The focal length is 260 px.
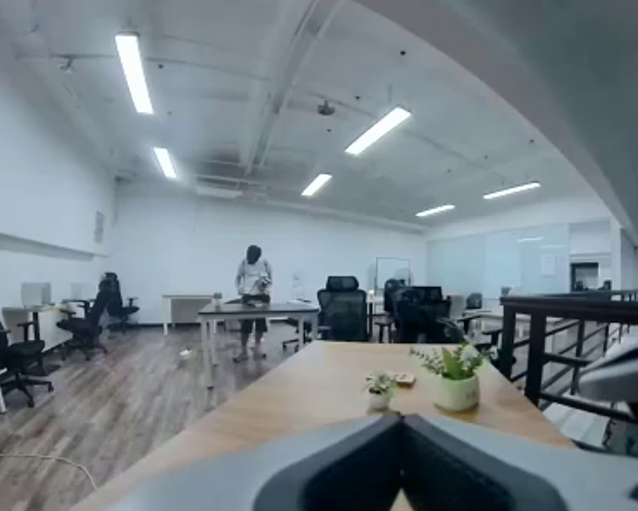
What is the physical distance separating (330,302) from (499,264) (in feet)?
13.974

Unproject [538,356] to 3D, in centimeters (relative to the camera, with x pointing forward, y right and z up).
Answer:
(73.2, 84.7, -40.0)

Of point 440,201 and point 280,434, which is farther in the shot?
point 440,201

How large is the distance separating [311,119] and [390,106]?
1248 mm

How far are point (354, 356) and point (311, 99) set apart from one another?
3602 millimetres

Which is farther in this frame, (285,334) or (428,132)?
(285,334)

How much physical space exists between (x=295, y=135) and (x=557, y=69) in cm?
399.3

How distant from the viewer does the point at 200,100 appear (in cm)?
341.3

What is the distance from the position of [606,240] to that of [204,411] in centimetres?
709.0

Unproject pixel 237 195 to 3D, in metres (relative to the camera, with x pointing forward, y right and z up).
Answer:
(5.496, -1.676, 1.199)

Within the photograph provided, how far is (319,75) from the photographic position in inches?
120.18

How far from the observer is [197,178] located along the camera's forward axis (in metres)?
5.166

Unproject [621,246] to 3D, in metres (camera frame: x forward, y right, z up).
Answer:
(2.780, 5.551, 0.383)

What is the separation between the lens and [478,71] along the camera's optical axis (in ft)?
3.386

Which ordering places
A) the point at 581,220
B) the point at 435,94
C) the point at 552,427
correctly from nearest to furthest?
1. the point at 552,427
2. the point at 435,94
3. the point at 581,220

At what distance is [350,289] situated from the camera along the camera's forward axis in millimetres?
2668

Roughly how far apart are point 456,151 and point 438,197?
62.42 inches

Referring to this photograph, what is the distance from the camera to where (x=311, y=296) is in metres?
6.007

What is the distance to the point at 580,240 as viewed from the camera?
11.966 feet

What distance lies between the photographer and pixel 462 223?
5308 mm

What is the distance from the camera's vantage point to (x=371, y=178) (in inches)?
236.06

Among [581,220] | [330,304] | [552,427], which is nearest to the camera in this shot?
[552,427]

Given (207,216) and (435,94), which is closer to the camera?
(435,94)
